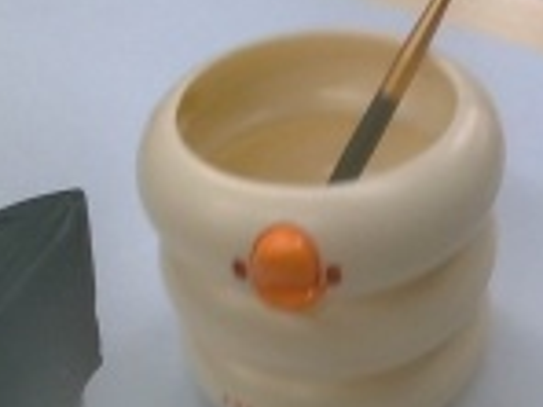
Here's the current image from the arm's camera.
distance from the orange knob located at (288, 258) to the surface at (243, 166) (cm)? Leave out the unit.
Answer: 8.5
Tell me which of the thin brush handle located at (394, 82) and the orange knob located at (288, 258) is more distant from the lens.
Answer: thin brush handle
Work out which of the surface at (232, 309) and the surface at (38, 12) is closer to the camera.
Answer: surface at (232, 309)
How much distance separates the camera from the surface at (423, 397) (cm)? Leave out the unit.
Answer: 23.2
